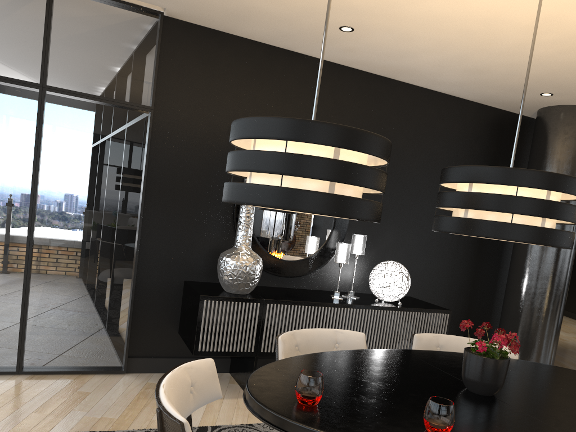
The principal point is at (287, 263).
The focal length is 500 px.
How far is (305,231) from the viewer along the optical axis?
4336 millimetres

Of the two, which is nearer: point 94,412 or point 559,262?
point 94,412

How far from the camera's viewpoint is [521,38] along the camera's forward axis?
3.23 m

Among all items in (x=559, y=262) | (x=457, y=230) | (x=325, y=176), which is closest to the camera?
(x=325, y=176)

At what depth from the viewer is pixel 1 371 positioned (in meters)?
3.53

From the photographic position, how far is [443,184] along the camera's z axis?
7.12 ft

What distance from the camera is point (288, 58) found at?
4.08 metres

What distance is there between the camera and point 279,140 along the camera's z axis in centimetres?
150

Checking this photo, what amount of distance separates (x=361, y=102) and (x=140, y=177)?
79.6 inches

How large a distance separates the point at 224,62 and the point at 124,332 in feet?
7.37

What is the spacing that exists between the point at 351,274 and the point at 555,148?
87.7 inches

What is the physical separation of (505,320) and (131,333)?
3.55 metres

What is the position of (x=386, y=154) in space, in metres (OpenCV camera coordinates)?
(0.30, -0.34, 1.54)

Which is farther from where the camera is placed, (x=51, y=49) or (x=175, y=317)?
(x=175, y=317)

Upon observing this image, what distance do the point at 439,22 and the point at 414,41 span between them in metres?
0.38

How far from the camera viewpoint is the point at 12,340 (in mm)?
3577

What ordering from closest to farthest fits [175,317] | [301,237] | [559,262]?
[175,317]
[301,237]
[559,262]

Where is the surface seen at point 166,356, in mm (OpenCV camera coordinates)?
(-990, 759, 4039)

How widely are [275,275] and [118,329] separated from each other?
1.34m

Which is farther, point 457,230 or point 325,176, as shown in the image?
point 457,230

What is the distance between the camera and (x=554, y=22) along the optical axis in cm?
294

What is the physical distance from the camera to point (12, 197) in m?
3.45

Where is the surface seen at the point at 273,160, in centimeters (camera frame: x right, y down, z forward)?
(-4, -30, 143)
